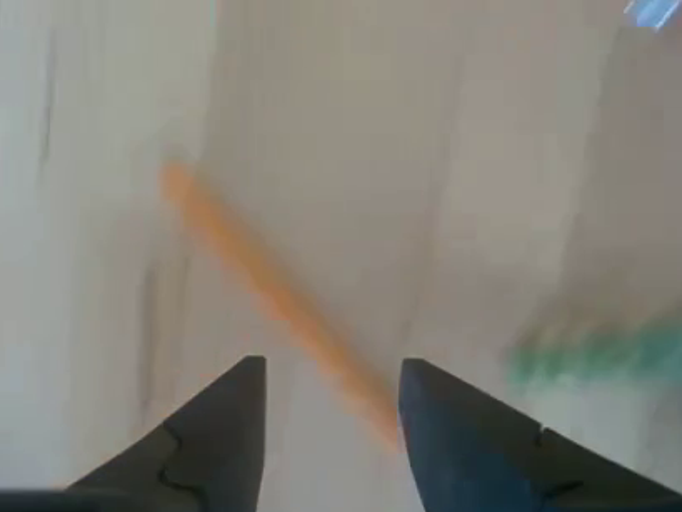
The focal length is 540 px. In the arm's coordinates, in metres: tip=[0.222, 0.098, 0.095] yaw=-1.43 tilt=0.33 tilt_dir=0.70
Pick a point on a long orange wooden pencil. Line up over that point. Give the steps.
Long orange wooden pencil: at (210, 219)
Where the gripper would land: (364, 330)
Offset right in the image ≈ -0.059 m
Offset up in the image ≈ 0.042 m
Image right, in the arm's axes = (cos(yaw), sin(yaw)) = (cos(-1.43), sin(-1.43)) = (0.140, -0.990)
Image up, in the arm's axes = (-sin(yaw), cos(yaw)) = (0.990, 0.140)
Move = offset right * image right + offset up * image up = -0.059 * (0.140, -0.990) + 0.042 * (0.990, 0.140) = (0.033, 0.064) m
Goal = tip + move = (0.222, 0.098) + (0.033, 0.064) = (0.255, 0.162) m
Length of the move = sqrt(0.033^2 + 0.064^2) = 0.072 m
Lined up already (within 0.02 m)? 0.072 >= 0.02, so no
